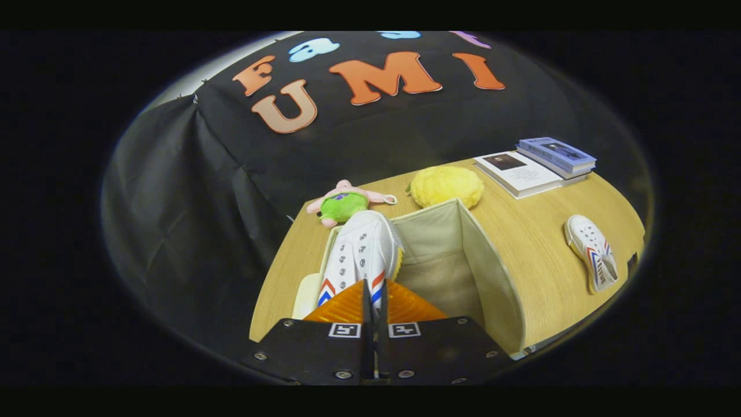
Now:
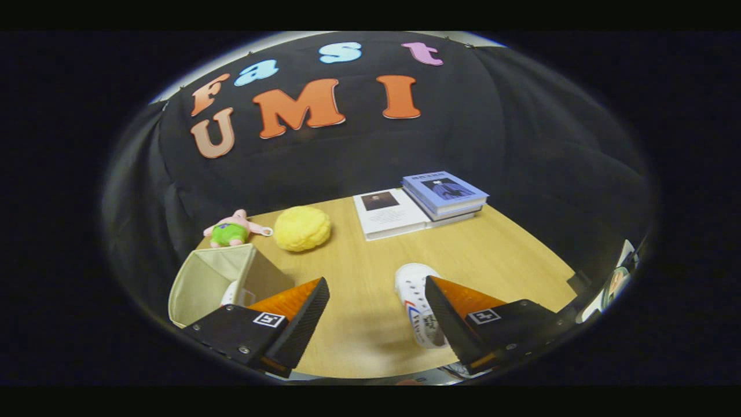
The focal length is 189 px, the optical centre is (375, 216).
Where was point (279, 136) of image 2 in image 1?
[375, 102]
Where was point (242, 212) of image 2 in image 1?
[346, 182]
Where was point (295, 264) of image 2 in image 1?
hidden
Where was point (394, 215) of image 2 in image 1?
[531, 173]
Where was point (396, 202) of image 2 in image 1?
[522, 163]
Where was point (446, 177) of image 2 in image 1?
[554, 142]
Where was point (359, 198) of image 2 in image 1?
[482, 159]
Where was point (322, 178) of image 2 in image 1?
[431, 142]
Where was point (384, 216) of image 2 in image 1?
[523, 175]
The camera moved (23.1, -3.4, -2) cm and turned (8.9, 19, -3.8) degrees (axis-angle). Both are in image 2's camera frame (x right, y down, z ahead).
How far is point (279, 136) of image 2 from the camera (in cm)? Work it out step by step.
Match in image 1: (375, 102)
Lens distortion: too large to triangulate
Estimated depth ≈ 65.6 cm
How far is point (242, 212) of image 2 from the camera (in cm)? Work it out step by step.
Match in image 1: (346, 182)
Lens distortion: too large to triangulate
Estimated depth ≈ 62.3 cm
